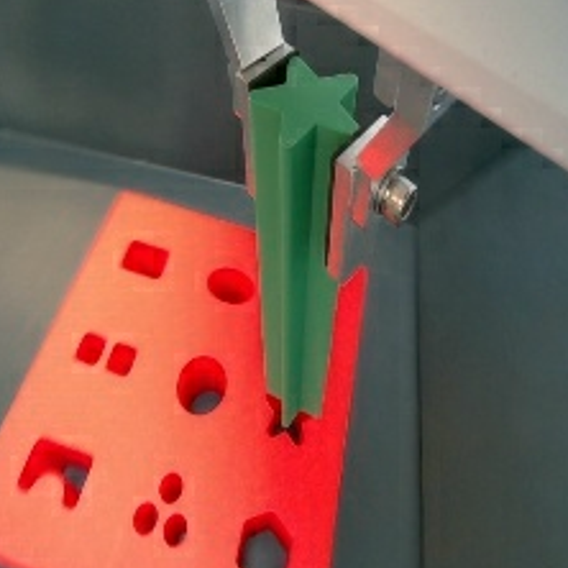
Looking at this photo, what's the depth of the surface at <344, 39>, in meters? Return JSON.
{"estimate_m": 0.346}
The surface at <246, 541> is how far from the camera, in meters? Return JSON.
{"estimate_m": 0.288}
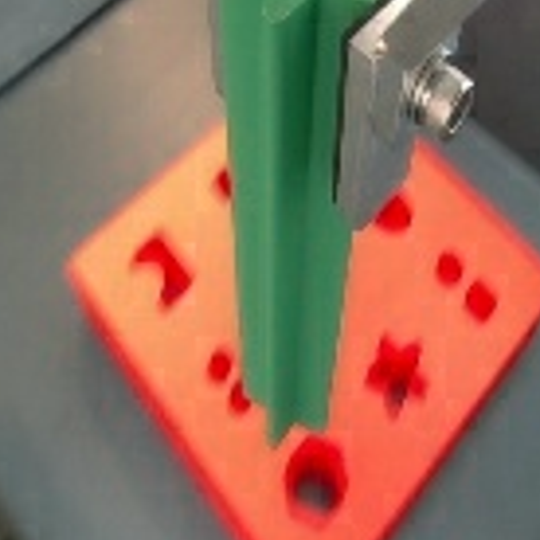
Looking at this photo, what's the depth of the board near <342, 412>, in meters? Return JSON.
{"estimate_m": 0.361}
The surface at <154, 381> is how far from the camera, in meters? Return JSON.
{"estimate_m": 0.369}
